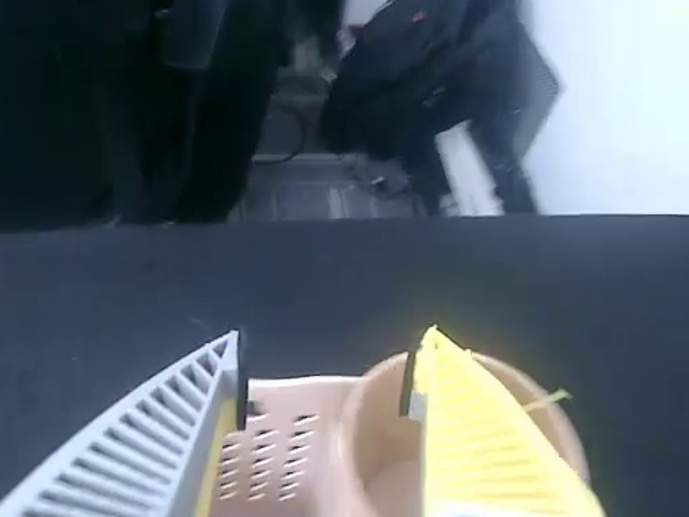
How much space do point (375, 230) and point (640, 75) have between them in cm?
39.1

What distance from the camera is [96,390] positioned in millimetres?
465

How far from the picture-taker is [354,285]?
52.9 centimetres

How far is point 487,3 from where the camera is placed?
927mm

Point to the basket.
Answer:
(273,451)

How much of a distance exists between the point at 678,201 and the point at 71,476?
29.43 inches

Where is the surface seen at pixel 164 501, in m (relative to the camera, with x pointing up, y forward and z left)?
(-0.033, 0.084, 0.025)

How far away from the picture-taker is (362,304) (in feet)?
1.693

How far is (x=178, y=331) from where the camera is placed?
1.630 ft

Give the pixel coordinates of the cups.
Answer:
[380, 486]

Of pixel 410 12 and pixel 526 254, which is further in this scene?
pixel 410 12

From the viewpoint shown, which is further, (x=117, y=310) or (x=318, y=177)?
(x=318, y=177)

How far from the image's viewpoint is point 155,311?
0.512 metres

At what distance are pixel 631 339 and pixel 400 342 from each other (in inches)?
6.94

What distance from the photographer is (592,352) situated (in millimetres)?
479

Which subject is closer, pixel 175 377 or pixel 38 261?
pixel 175 377

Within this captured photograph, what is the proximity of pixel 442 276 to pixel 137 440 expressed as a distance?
0.456 metres

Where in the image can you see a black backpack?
[441,64]

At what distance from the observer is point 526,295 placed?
519 millimetres

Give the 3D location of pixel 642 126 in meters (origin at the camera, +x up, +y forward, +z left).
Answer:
(0.155, 0.733, -0.349)
